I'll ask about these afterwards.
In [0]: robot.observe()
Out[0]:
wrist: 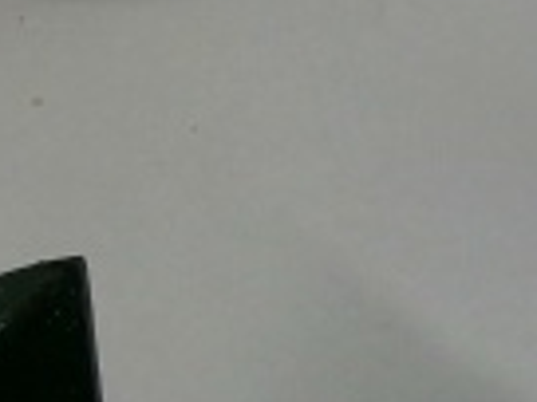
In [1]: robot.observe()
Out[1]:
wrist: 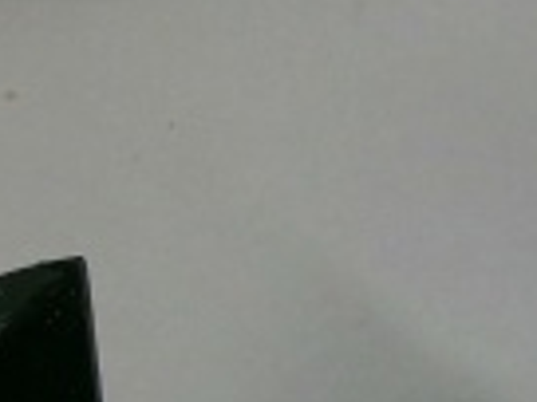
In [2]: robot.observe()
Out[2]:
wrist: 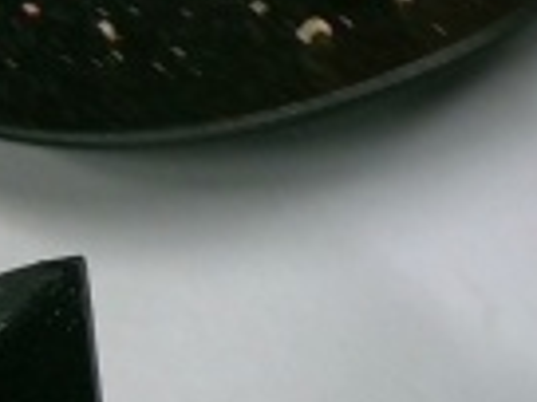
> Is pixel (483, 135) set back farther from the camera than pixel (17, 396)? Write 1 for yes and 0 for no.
1
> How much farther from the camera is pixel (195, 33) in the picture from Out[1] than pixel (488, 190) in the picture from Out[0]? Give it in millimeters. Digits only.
43
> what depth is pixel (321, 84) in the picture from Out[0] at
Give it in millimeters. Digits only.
164
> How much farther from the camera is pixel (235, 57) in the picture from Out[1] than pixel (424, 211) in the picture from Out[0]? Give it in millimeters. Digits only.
33
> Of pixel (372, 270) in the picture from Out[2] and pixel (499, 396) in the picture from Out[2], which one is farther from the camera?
pixel (372, 270) in the picture from Out[2]
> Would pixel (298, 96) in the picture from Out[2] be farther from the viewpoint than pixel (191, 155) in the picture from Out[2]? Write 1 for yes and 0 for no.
0
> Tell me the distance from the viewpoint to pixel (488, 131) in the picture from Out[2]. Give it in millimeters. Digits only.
164
